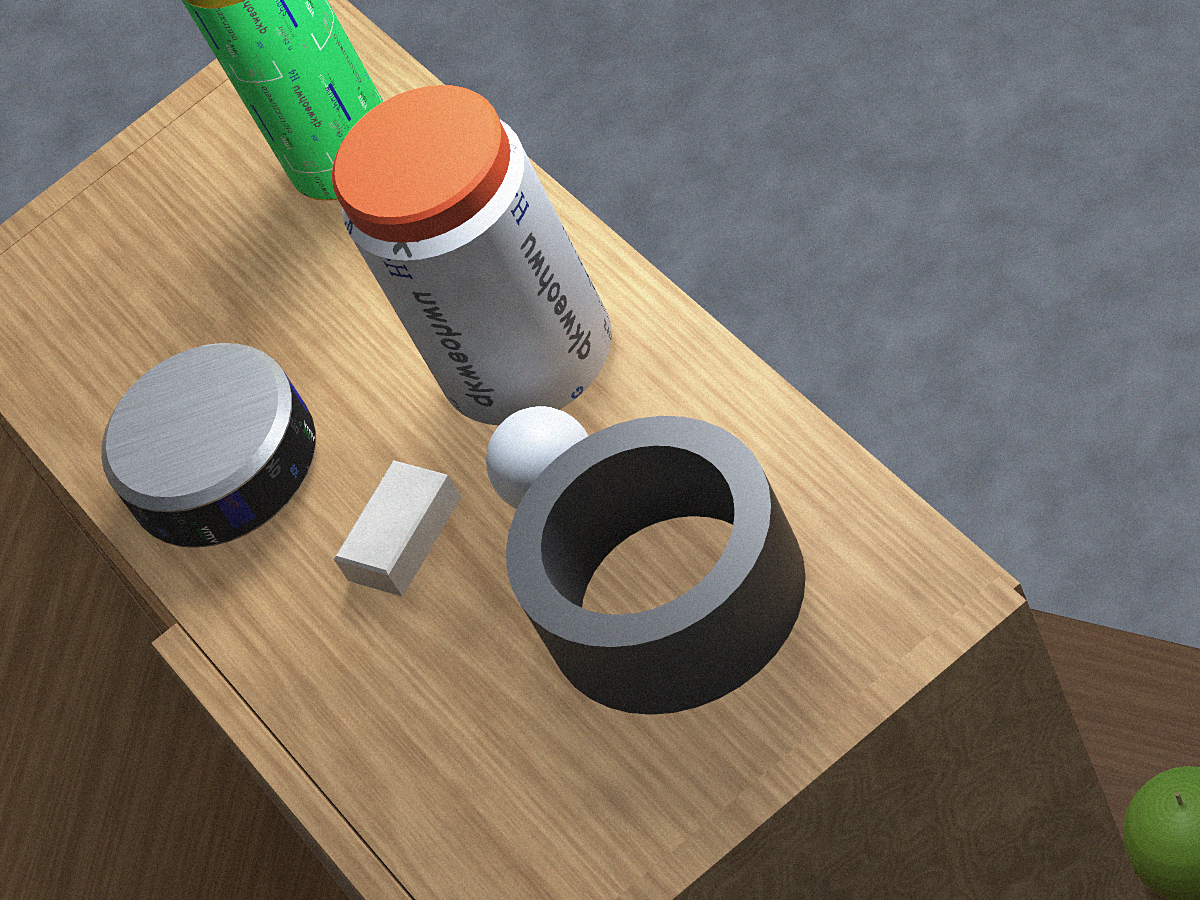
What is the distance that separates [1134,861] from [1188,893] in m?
0.034

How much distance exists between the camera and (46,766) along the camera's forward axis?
5.227ft

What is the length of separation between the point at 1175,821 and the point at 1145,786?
35mm

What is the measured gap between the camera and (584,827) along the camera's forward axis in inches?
48.00

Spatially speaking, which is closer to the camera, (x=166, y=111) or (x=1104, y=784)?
(x=166, y=111)

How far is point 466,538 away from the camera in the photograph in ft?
4.325

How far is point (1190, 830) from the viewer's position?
1.781 m

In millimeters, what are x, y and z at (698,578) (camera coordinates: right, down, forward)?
(38, 49, 1270)

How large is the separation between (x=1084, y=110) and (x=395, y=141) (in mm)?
2246

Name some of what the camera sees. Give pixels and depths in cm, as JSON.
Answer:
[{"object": "can", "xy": [209, 445], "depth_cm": 134.4}, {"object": "block", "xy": [397, 528], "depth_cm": 130.8}]

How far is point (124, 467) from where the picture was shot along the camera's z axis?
135.2cm

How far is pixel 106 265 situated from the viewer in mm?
1477

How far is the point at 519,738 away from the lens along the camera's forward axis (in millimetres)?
1252

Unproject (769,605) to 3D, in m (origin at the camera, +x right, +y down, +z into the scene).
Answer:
(0.063, 0.058, 1.222)

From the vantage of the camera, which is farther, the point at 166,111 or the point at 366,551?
the point at 166,111

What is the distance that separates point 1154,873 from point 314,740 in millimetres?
667

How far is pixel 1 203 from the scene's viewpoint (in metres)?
3.876

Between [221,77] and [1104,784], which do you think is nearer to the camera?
[221,77]
